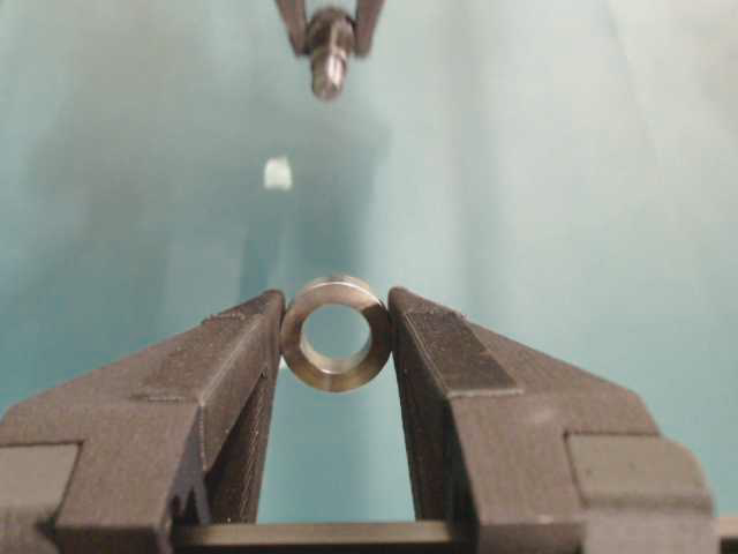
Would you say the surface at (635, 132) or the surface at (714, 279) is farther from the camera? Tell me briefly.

Farther: the surface at (635, 132)

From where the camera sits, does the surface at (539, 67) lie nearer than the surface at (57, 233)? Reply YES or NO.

NO

